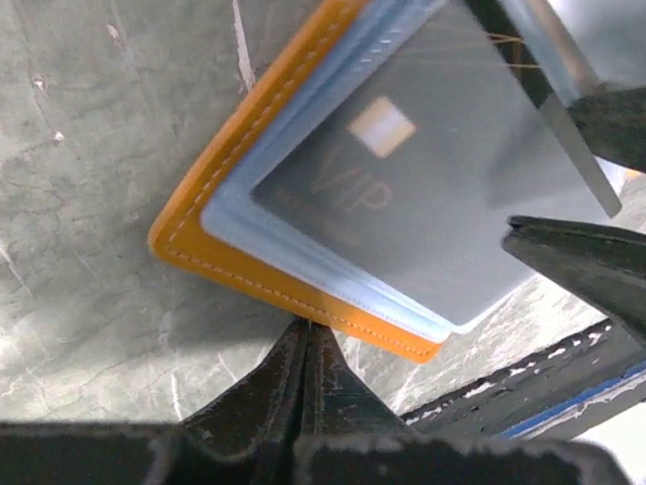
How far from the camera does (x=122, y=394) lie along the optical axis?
0.452 ft

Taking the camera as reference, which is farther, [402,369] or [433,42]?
[402,369]

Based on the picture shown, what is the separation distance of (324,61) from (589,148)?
6.6 centimetres

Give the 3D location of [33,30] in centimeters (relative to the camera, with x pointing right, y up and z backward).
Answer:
(-4.2, 3.0, -8.0)

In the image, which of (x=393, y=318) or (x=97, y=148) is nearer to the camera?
(x=97, y=148)

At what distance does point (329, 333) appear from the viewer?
0.426ft

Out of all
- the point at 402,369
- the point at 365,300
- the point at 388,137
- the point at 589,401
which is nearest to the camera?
the point at 388,137

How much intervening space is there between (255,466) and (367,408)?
44 mm

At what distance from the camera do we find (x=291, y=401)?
0.088 meters

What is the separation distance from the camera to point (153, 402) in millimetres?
145

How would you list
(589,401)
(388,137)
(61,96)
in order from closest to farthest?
(61,96) → (388,137) → (589,401)

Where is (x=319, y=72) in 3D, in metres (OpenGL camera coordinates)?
(-0.001, 0.029, -0.095)

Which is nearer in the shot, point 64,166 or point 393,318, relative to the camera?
point 64,166

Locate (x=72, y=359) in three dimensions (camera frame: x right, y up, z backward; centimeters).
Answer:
(-5.7, -2.7, -12.3)

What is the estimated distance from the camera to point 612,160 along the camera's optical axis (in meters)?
0.119

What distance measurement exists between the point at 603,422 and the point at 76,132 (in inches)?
13.44

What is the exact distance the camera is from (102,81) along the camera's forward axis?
8.8 centimetres

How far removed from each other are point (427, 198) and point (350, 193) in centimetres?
1.9

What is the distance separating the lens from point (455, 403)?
0.224 m

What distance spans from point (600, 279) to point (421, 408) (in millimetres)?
134

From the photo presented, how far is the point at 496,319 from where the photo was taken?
19.3 cm

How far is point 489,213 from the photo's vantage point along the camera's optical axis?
0.431 feet

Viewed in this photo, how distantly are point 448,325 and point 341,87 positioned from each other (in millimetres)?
86
